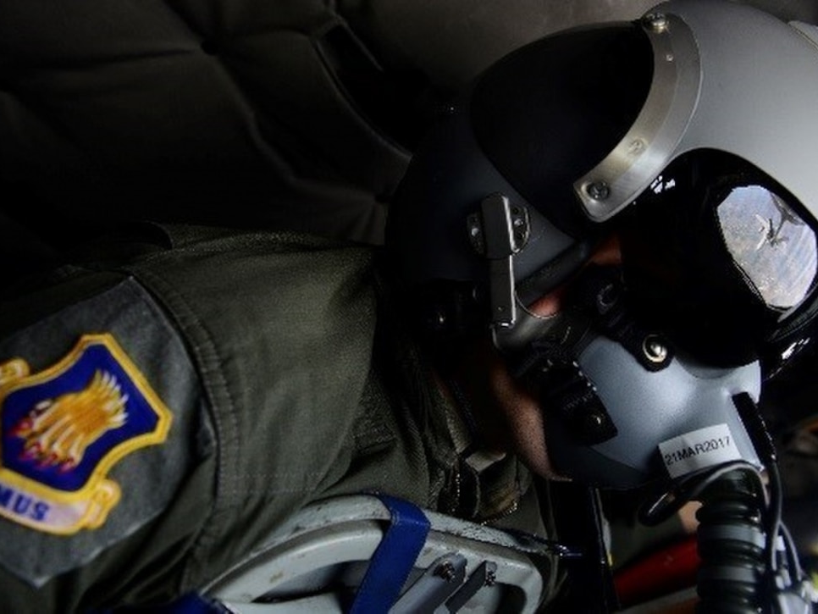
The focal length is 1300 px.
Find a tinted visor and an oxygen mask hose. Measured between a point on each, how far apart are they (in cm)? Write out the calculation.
Tinted visor: pixel (727, 261), depth ≈ 68.0 cm
Oxygen mask hose: pixel (732, 544), depth ≈ 69.4 cm
Offset in the image plane ≈ 15.1 cm
Depth offset = 69.4 - 68.0 = 1.4 cm
Straight-line distance = √(offset in the image plane² + depth offset²) = √(15.1² + 1.4²) = 15.2 cm
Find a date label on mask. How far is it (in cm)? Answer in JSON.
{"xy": [699, 450], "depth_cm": 71.0}
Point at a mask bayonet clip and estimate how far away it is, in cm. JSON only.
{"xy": [500, 251], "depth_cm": 70.0}
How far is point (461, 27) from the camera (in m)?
0.843
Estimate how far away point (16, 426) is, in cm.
58.3
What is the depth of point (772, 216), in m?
0.691
